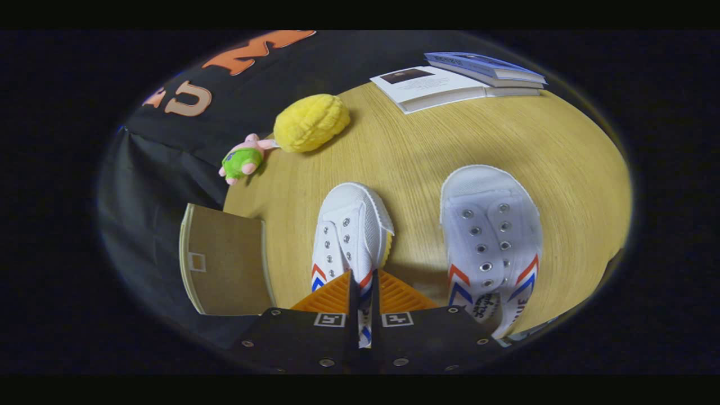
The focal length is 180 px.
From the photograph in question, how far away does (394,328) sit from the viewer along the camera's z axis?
0.062m

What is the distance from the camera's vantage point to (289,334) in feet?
0.178

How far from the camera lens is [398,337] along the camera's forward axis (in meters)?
0.056

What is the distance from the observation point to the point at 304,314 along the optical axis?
0.234ft

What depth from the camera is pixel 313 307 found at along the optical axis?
85 millimetres

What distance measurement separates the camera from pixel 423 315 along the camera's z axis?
2.73 inches

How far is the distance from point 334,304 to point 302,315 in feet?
0.080

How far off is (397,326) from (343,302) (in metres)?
0.040

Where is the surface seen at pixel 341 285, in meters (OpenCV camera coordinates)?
(-0.016, 0.057, 0.112)

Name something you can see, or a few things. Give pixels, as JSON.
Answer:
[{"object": "wooden table", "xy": [562, 169]}, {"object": "yellow plush", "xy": [311, 122]}, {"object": "brown storage box", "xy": [225, 264]}]

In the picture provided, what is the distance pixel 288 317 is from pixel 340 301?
3.5cm

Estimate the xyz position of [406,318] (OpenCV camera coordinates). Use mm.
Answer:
(19, 57, 69)

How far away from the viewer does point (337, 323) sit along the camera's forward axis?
0.066 meters

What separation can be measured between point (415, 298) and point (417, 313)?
0.023m

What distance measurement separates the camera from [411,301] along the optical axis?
0.092 metres
